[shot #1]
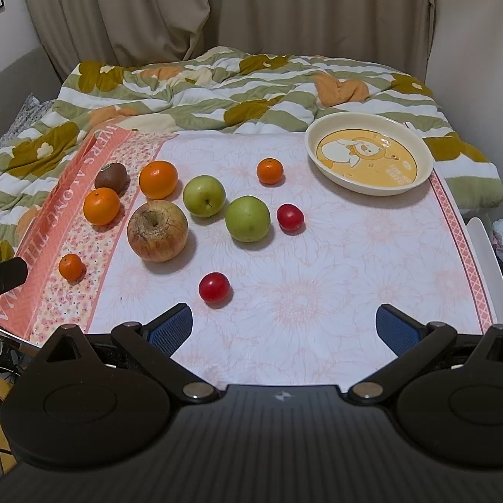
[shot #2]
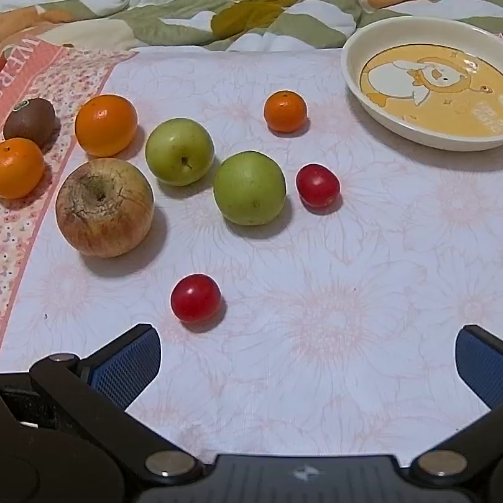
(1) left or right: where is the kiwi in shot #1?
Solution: Left
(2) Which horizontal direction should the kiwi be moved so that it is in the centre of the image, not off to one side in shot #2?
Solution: Right
